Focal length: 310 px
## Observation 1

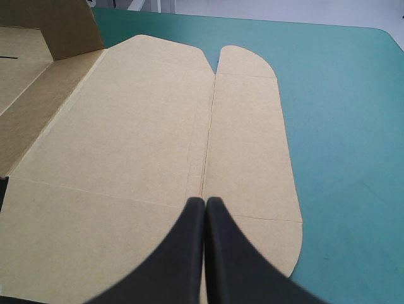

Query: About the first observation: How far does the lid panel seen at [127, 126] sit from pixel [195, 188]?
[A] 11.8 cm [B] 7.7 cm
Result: A
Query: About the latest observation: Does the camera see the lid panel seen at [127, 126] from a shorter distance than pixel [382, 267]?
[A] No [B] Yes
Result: A
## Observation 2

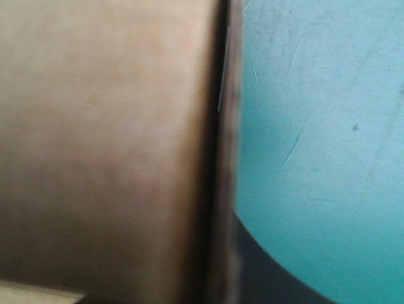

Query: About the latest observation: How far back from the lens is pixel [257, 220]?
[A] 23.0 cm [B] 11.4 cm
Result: A
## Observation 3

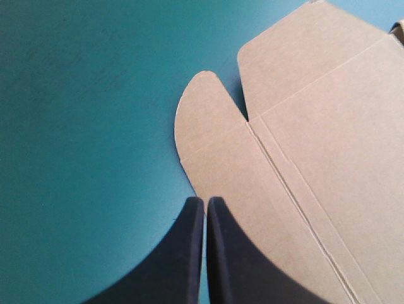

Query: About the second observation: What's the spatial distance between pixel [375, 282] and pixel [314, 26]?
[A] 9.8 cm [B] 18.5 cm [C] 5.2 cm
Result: B
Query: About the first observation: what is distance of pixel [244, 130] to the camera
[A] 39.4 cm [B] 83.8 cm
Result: A
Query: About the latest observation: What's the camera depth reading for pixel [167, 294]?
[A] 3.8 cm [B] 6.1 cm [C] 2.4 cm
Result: B
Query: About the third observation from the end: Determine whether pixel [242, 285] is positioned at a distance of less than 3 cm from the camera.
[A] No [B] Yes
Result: A
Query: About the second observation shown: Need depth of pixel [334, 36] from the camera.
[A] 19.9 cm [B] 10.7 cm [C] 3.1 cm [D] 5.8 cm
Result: A
